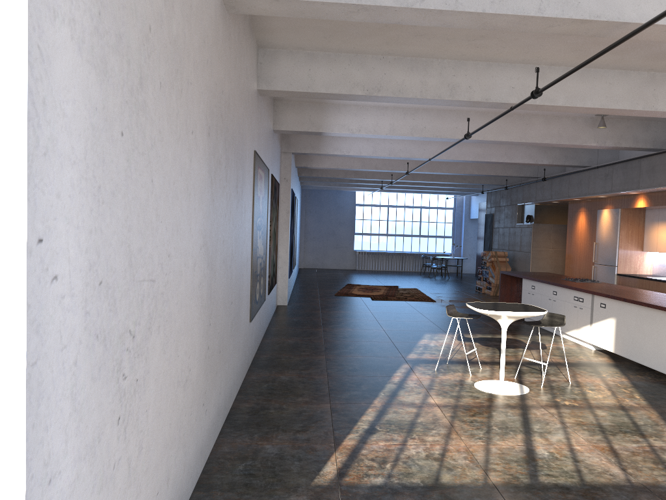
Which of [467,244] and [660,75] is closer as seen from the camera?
[660,75]

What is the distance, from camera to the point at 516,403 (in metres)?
6.09

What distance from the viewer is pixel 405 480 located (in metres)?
4.09

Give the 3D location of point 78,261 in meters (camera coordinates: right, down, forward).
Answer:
(-0.88, 0.00, 1.82)

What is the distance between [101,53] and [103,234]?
62cm

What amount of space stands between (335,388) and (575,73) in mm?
5016

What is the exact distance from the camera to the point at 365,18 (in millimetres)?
4640

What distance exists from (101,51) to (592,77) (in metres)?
6.96

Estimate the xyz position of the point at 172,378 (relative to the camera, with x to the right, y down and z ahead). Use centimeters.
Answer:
(-101, 63, 313)

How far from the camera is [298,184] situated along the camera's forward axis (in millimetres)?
20181

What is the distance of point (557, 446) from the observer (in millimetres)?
4881

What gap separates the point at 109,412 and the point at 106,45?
1.32m

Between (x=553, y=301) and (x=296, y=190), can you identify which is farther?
(x=296, y=190)

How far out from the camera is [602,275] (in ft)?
42.3

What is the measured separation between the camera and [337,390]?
250 inches

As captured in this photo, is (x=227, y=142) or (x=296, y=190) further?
(x=296, y=190)

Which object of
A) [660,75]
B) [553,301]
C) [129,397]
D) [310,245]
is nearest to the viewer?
[129,397]

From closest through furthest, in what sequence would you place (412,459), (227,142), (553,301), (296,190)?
(412,459), (227,142), (553,301), (296,190)

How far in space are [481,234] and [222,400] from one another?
20330 millimetres

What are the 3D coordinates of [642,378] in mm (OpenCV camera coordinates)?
(3664, 1487, 7392)

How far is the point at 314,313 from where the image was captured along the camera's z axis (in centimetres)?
1210

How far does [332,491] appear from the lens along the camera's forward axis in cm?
388

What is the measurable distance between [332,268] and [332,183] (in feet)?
16.5
